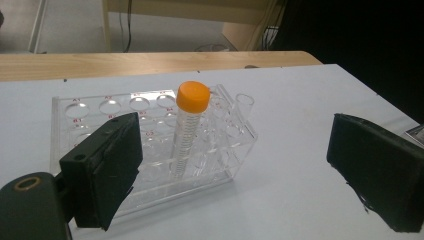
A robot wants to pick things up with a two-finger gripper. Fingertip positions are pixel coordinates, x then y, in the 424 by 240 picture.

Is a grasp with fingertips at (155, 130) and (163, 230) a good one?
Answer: No

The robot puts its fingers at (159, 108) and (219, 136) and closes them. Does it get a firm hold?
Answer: Yes

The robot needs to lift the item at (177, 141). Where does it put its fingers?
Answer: [[174, 93], [185, 160]]

